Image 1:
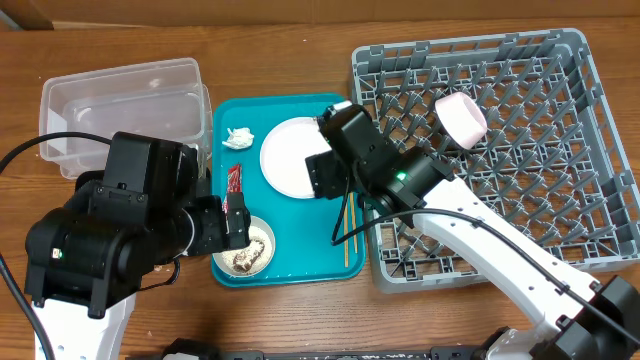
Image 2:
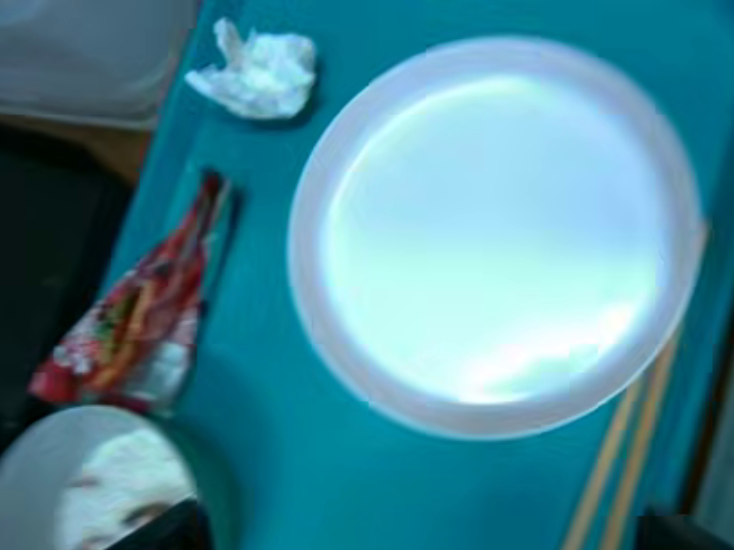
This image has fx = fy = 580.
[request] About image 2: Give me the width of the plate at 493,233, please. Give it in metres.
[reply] The estimated width of the plate at 493,233 is 0.193 m.
